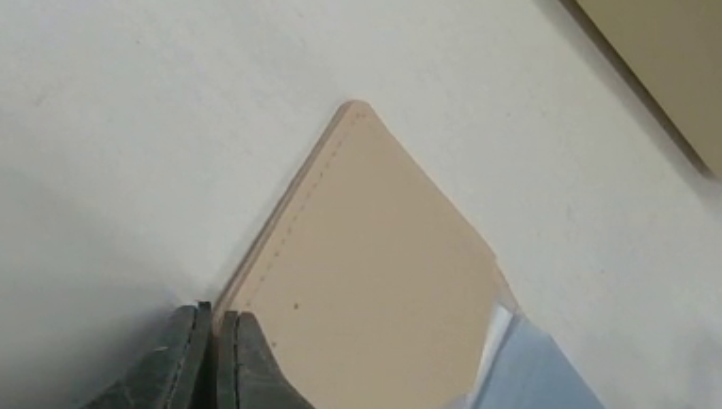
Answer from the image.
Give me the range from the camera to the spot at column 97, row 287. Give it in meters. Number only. 0.14
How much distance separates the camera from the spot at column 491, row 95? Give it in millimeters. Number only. 218
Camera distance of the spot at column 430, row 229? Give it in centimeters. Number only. 20
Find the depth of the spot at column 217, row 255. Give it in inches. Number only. 6
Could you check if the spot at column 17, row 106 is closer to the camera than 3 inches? Nope
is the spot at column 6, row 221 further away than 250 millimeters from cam Nope
